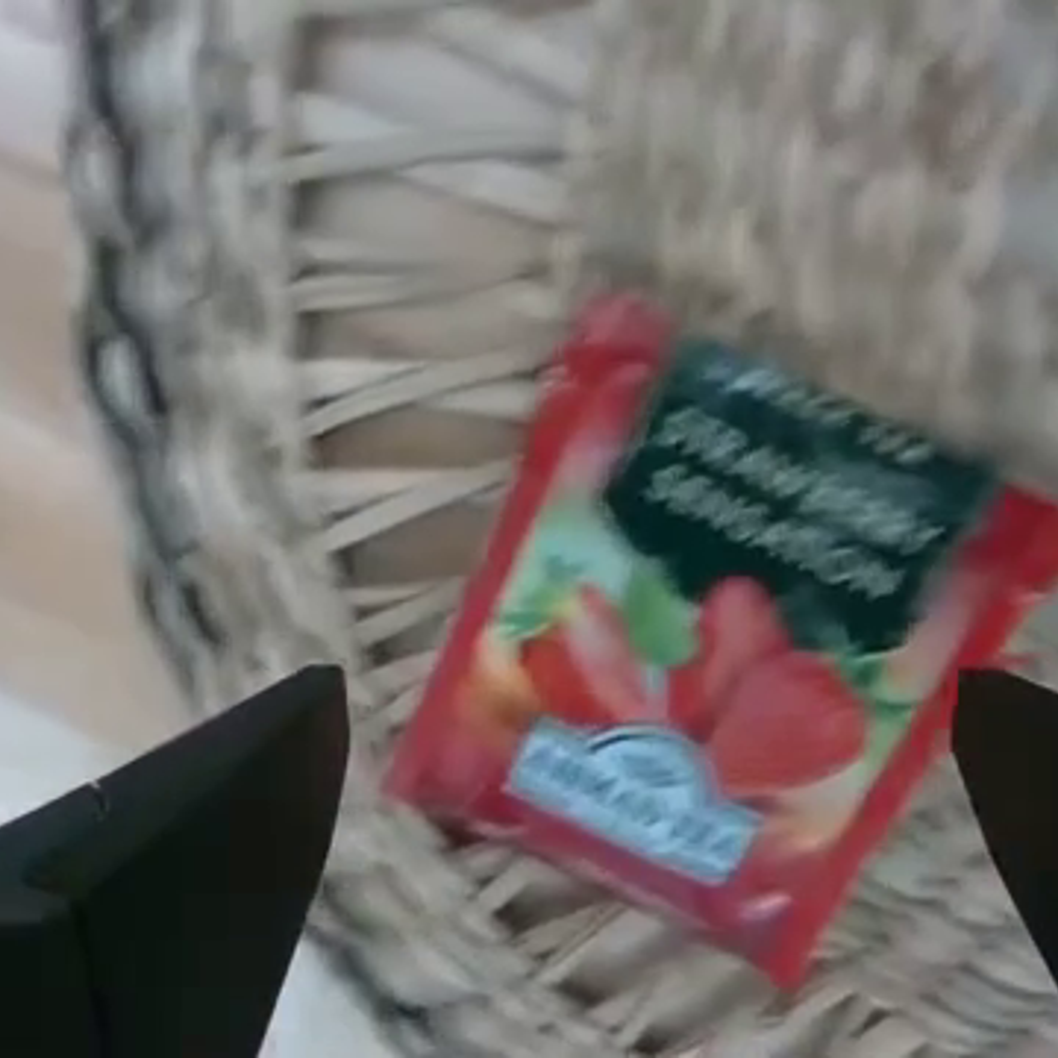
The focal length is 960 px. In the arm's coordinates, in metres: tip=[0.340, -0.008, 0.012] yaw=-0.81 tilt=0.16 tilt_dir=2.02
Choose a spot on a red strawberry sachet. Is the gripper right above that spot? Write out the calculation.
Red strawberry sachet: at (756, 568)
Going straight down, the gripper lands at: (662, 641)
Gap right in the image: about 0.012 m
Gap up in the image: about 0.009 m
Image right, in the arm's axes = (cos(yaw), sin(yaw)) = (cos(-0.81), sin(-0.81)) = (0.689, -0.724)
Image up, in the arm's axes = (-sin(yaw), cos(yaw)) = (0.724, 0.689)
Move = gap right * image right + gap up * image up = 0.012 * (0.689, -0.724) + 0.009 * (0.724, 0.689) = (0.015, -0.002) m
Target = tip + move = (0.340, -0.008) + (0.015, -0.002) = (0.355, -0.010) m
Distance to move = sqrt(0.015^2 + (-0.002)^2) = 0.015 m
Lined up (within 0.02 m)? 0.015 < 0.02, so yes
